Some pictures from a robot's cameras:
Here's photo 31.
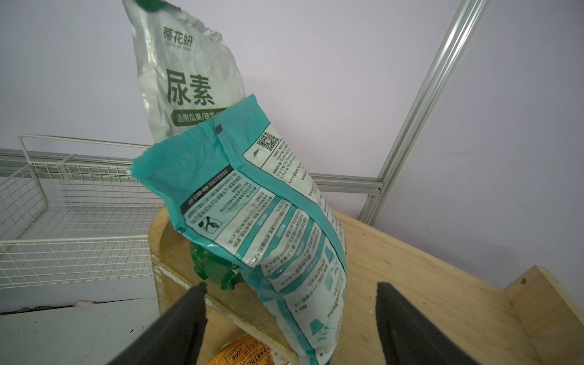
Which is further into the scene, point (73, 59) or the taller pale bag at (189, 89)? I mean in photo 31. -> point (73, 59)
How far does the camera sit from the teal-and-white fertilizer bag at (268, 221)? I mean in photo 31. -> 0.139 m
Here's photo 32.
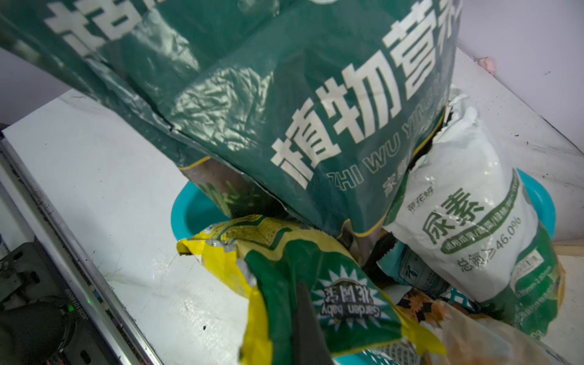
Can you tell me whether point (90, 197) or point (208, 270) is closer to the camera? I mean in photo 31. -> point (208, 270)
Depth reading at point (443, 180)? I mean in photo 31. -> 0.417 m
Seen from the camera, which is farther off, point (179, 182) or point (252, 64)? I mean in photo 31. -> point (252, 64)
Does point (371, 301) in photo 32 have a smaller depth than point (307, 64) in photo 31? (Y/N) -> Y
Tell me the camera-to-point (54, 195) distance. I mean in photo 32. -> 0.277 m
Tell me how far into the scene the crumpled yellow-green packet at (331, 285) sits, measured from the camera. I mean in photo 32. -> 0.093 m
